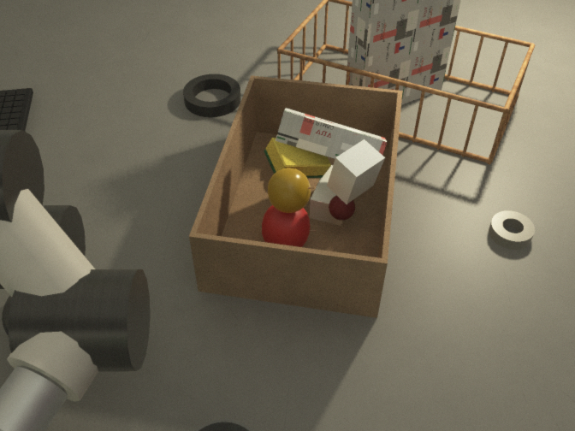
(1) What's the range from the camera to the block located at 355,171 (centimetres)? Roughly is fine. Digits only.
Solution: 88
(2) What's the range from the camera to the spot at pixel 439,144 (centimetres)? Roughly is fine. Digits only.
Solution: 112
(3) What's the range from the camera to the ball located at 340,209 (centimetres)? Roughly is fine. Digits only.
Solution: 93
